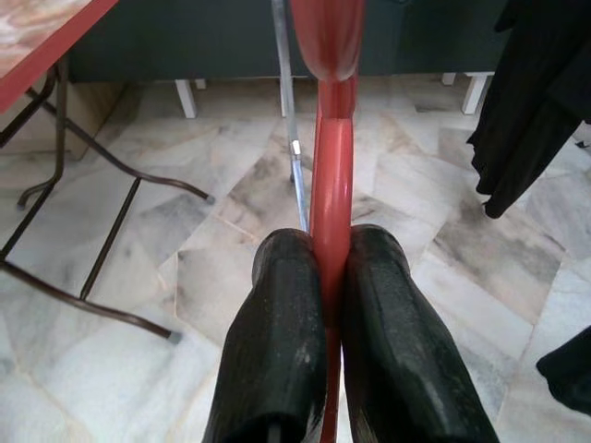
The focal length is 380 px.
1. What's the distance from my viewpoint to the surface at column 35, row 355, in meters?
I'd say 0.815 meters.
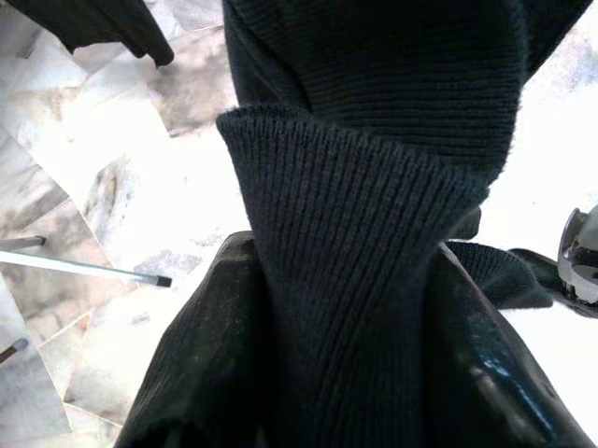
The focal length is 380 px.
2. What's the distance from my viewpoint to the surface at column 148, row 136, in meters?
I'd say 0.974 meters.
